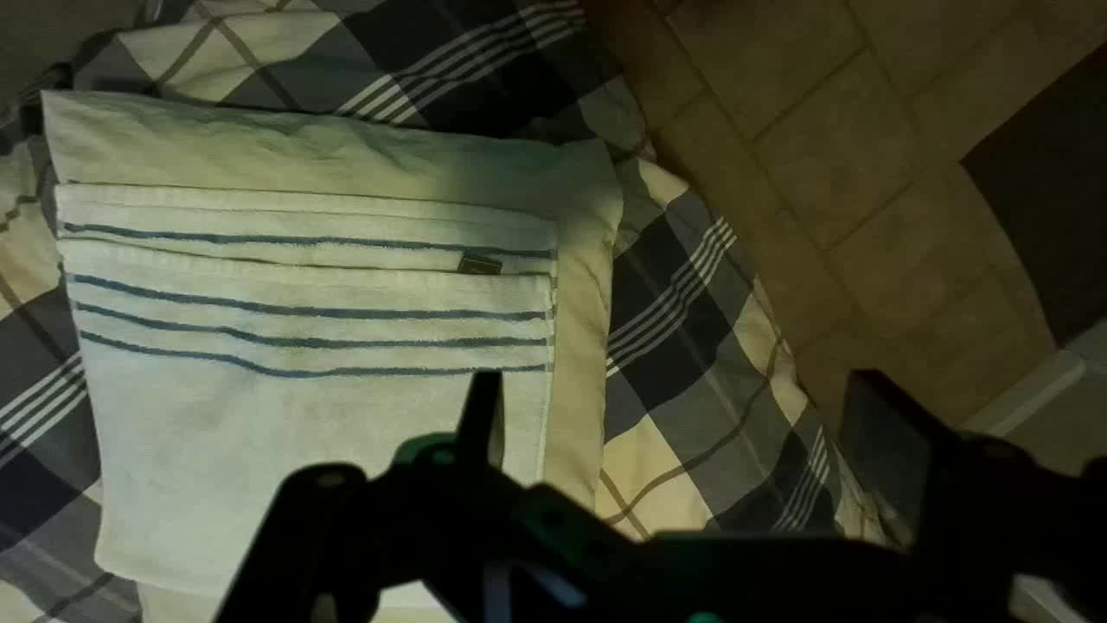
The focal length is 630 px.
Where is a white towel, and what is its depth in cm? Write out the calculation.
Location: (274, 364)
Opposite edges: (89, 388), (548, 403)
Size in pixels = √((548 − 89)² + (403 − 388)²) = 459 px
Real size ≈ 37.6 cm
Distance from the camera = focal length × real size / size in pixels = 630 × 37.6 / 459 = 51.6 cm
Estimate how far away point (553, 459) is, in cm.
56.2
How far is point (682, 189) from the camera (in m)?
0.69
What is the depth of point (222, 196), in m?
0.47
